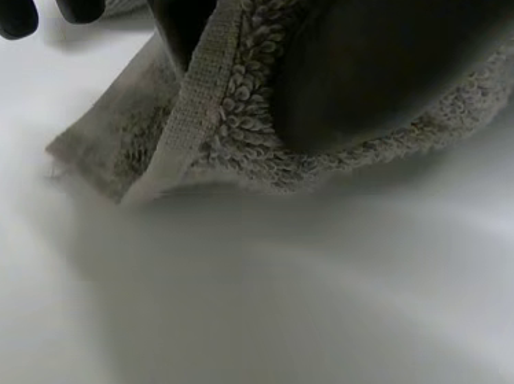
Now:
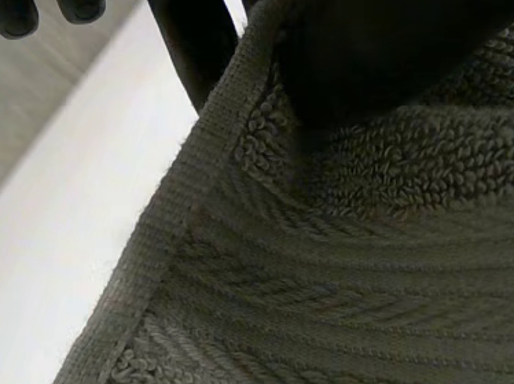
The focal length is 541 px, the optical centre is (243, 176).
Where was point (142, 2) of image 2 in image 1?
out of view
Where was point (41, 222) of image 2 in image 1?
out of view
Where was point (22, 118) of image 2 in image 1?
out of view
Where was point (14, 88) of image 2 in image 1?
out of view
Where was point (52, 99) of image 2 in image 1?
out of view
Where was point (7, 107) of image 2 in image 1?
out of view
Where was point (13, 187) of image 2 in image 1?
out of view
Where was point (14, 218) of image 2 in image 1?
out of view
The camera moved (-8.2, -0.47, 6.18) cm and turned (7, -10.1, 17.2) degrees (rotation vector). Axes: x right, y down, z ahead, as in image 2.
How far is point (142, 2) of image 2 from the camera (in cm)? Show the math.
Same point in image 1: out of view, so can't triangulate
Depth by eye ≈ 60.4 cm
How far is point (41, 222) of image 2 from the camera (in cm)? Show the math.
Same point in image 1: out of view, so can't triangulate
Depth by eye ≈ 39.8 cm
